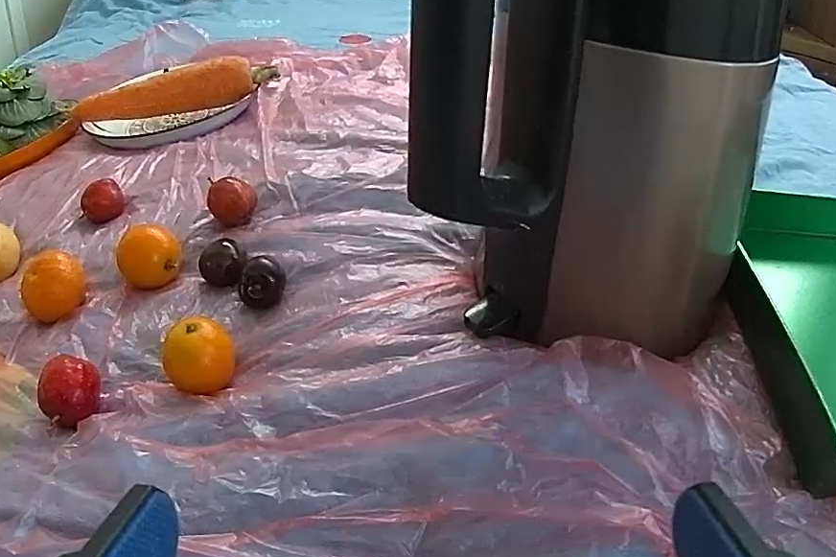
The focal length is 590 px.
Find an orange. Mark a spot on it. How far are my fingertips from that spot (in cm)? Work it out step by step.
Where the fingertips would meet: at (428, 479), depth ≈ 12.9 cm
Orange: at (199, 350), depth ≈ 26.4 cm
Forward = object depth - fingertip depth = 26.4 - 12.9 = 13.5 cm
Right of the fingertips ≈ -10.6 cm
Down from the fingertips ≈ -2.1 cm
Straight-line distance = √(forward² + right² + down²) = √(13.5² + (-10.6)² + (-2.1)²) = 17.3 cm
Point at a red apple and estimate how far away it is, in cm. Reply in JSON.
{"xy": [66, 384], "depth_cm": 24.6}
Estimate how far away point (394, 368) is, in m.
0.27
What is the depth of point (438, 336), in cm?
28.7
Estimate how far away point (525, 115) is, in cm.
22.8
